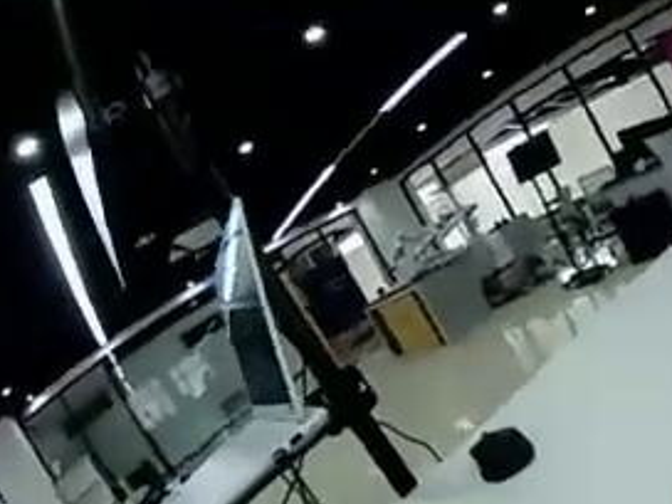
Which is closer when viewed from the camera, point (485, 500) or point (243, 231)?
point (485, 500)

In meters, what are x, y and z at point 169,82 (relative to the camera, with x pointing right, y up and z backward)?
(-0.273, 0.270, -0.760)

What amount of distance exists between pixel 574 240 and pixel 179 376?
436.8cm

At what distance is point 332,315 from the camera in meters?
5.82

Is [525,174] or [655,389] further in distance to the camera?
[525,174]

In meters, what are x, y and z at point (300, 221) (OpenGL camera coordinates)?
(-0.427, 0.365, -6.102)

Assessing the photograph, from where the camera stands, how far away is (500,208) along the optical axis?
5357 millimetres

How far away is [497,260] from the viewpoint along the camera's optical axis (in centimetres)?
498.1

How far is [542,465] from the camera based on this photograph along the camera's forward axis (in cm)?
46.6

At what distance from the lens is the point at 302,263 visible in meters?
5.90

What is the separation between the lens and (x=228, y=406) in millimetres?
5540

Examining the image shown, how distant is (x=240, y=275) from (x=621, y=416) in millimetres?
461

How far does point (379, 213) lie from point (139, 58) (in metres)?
5.17

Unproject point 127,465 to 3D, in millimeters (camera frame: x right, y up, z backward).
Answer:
(-2467, -2108, -5163)

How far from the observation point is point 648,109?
441.0 centimetres

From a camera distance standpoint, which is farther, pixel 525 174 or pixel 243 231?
pixel 525 174

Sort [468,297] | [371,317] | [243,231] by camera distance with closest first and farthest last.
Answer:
[243,231] → [468,297] → [371,317]

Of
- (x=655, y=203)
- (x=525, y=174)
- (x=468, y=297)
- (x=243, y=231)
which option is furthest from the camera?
(x=468, y=297)

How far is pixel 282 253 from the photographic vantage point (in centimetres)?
593.8

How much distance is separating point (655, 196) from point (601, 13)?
230.8 centimetres

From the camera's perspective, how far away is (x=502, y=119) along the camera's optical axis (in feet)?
17.86

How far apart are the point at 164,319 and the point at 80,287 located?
56.37 inches

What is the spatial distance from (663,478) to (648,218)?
376.2 centimetres
